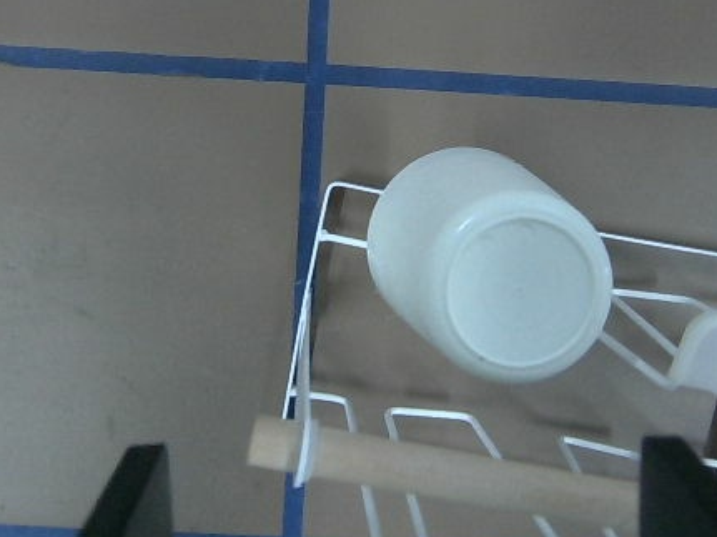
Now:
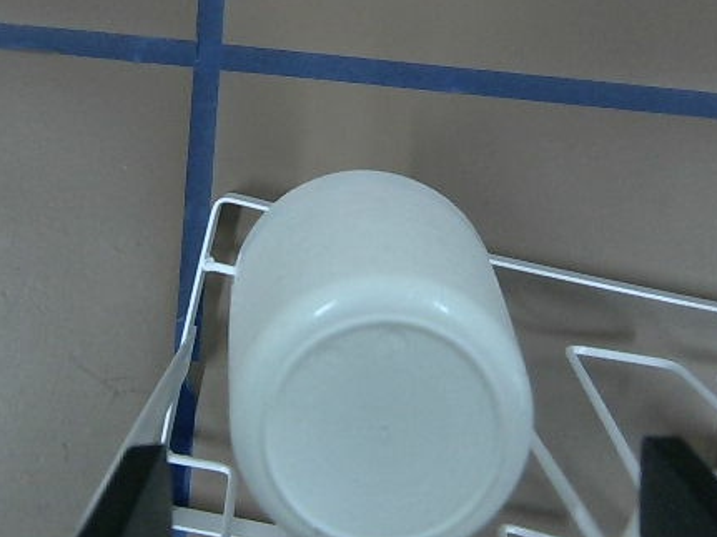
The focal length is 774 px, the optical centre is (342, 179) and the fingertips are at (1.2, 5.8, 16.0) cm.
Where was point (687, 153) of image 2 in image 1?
[690, 135]
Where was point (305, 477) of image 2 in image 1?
[471, 328]
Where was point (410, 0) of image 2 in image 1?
[471, 25]
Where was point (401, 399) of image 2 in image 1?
[531, 271]
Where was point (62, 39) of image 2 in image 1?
[202, 65]
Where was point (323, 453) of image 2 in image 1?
[482, 311]
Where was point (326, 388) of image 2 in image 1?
[481, 271]
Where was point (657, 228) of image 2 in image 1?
[670, 194]
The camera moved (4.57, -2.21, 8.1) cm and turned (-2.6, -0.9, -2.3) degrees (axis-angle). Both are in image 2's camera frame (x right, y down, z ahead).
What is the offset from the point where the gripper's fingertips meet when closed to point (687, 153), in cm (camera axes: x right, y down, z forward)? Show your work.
Same point in image 1: (690, 135)
Lens distortion: small
Without the rotation = (690, 135) rotated by (2.6, 0.9, 2.3) degrees = (708, 114)
Shift in y = 114 − 153 = -39 px
Pixels from centre = 114 − 179 = -65 px
Depth = (focal length × move down − pixels from centre × move ahead) ÷ shift = (774 × (-2.21) − (-65) × 8.1) ÷ (-39) = (-1710.54 − (-526.5)) ÷ (-39) = -1184.04 ÷ (-39) = 30.4 cm
Right of the camera = (x − centre x) × depth ÷ focal length = (687 − 342) × 30.4 ÷ 774 = 13.6 cm
Down from the camera = (y − centre y) × depth ÷ focal length = (153 − 179) × 30.4 ÷ 774 = -1.0 cm
From the fingertips = (right, down, depth) − fingertips = (13.6, -1.0, 30.4) − (1.2, 5.8, 16.0) = (12.4, -6.8, 14.4) cm
Between the fingers? no
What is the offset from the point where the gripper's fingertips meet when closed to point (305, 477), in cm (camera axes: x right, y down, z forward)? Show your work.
Same point in image 1: (471, 328)
Lens distortion: small
Without the rotation = (471, 328) rotated by (2.6, 0.9, 2.3) degrees = (477, 297)
Shift in y = 297 − 477 = -180 px
Pixels from centre = 297 − 179 = 118 px
Depth = (focal length × move down − pixels from centre × move ahead) ÷ shift = (774 × (-2.21) − 118 × 8.1) ÷ (-180) = (-1710.54 − 955.8) ÷ (-180) = -2666.34 ÷ (-180) = 14.8 cm
Right of the camera = (x − centre x) × depth ÷ focal length = (305 − 342) × 14.8 ÷ 774 = -0.7 cm
Down from the camera = (y − centre y) × depth ÷ focal length = (477 − 179) × 14.8 ÷ 774 = 5.7 cm
From the fingertips = (right, down, depth) − fingertips = (-0.7, 5.7, 14.8) − (1.2, 5.8, 16.0) = (-1.9, -0.1, -1.2) cm
Between the fingers? yes
